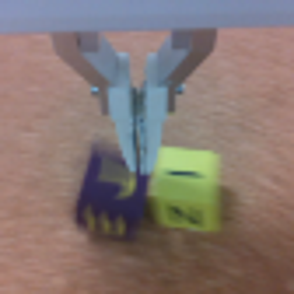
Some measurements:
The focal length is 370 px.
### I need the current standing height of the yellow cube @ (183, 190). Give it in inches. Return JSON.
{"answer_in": 1.5}

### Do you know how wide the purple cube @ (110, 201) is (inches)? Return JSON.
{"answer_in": 1.3}

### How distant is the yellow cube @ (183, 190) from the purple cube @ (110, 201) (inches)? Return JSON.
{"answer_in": 1.6}

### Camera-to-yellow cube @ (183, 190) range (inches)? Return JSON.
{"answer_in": 7.9}

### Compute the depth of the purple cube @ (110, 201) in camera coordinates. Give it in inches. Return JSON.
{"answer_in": 7.5}

